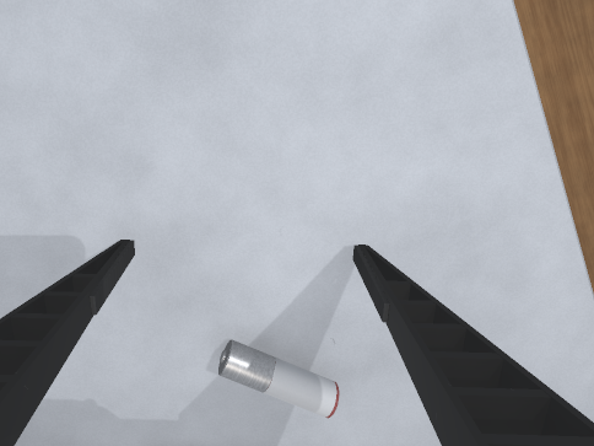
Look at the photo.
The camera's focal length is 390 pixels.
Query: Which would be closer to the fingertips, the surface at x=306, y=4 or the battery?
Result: Go with the battery.
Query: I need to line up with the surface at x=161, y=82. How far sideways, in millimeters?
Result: Roughly 30 mm to the left for the surface at x=161, y=82.
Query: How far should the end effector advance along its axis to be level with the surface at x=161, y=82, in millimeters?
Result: I'd say 6 mm.
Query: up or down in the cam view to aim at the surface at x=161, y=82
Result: Looks like up.
